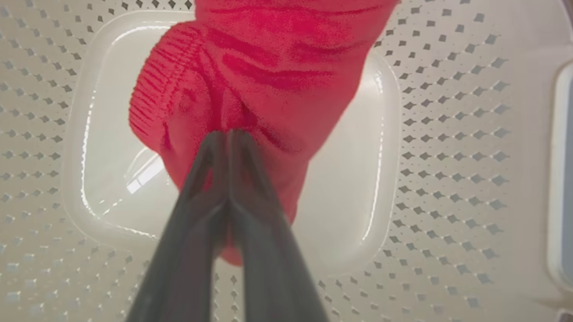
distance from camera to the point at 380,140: 32.2 cm.
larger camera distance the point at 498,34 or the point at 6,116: The point at 498,34.
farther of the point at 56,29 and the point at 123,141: The point at 123,141.
